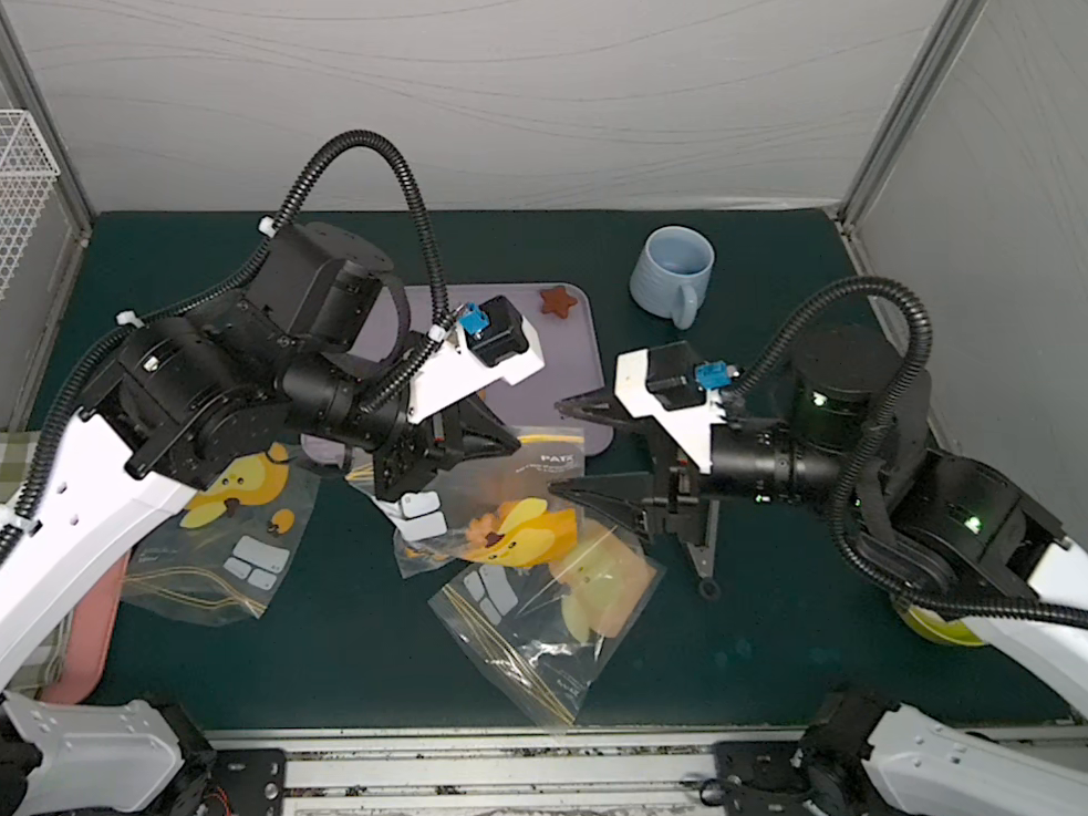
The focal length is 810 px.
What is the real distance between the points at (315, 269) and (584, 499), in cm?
26.2
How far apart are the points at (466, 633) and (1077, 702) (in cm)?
50.4
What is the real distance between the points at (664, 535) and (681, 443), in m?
0.077
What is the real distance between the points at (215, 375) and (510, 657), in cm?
50.4
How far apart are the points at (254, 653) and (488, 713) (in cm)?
24.4
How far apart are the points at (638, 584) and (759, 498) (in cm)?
38.9
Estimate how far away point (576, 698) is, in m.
0.794
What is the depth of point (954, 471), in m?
0.482
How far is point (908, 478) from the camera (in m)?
0.498
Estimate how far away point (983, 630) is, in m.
0.458
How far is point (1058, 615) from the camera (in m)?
0.426
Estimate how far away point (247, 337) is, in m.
0.464
